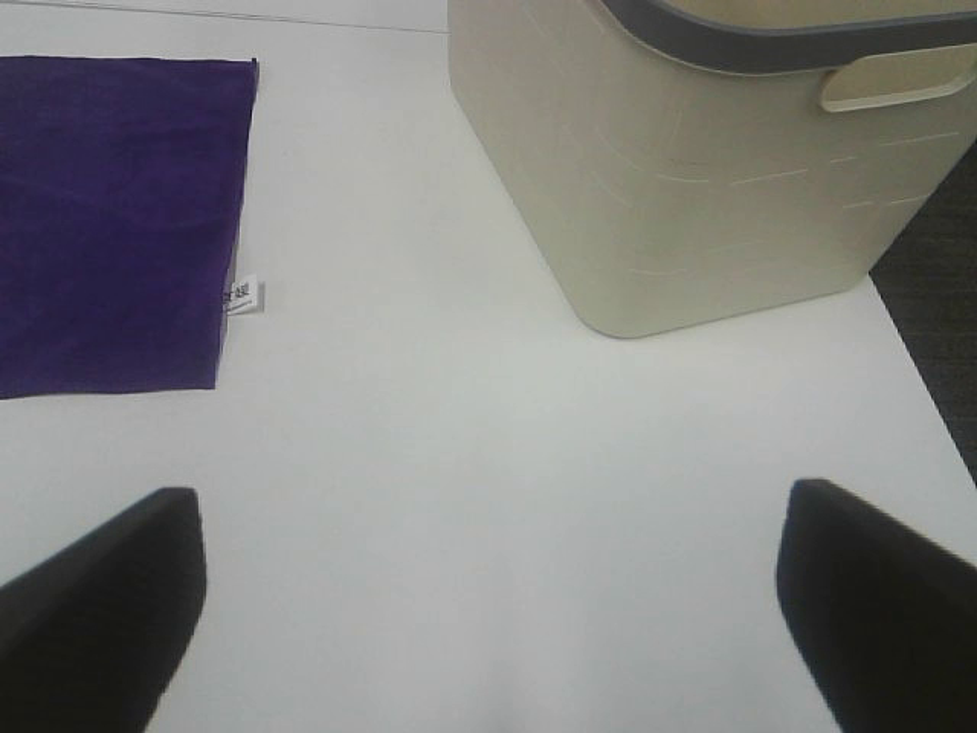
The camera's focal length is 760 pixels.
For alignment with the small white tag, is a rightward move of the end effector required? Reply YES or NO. NO.
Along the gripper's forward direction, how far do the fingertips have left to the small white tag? It's 13.3 inches.
